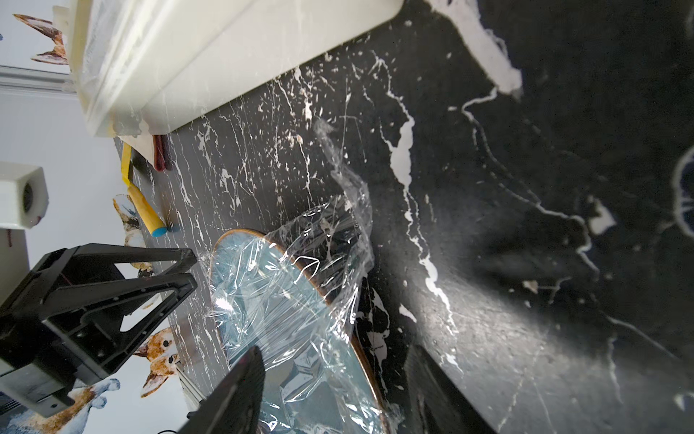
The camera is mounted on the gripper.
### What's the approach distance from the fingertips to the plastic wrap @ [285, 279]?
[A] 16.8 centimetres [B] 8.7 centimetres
[B]

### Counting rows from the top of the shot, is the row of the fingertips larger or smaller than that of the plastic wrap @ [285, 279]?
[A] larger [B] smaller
[A]

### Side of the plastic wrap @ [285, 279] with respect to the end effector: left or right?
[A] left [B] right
[A]

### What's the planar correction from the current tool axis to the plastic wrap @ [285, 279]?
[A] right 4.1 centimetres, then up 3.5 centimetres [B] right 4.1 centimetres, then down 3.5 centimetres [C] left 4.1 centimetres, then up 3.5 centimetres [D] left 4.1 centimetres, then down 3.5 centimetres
[D]

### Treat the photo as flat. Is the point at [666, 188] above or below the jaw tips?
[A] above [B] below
[A]

